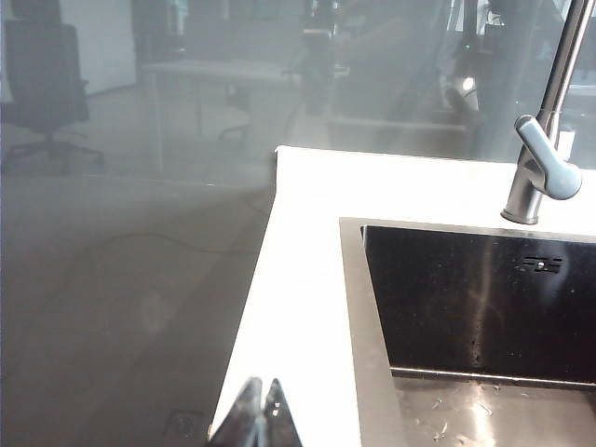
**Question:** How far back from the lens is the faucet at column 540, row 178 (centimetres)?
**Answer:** I'd estimate 49 cm.

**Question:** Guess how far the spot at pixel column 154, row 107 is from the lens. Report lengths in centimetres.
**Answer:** That's 59 cm.

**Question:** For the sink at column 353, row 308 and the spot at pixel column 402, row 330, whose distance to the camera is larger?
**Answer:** the spot at pixel column 402, row 330

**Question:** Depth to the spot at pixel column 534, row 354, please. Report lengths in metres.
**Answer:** Approximately 0.55 m.

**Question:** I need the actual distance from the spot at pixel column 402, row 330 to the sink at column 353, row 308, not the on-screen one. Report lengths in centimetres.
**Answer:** Best guess: 24 cm.

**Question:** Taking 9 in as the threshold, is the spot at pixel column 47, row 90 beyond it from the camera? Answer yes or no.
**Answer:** yes

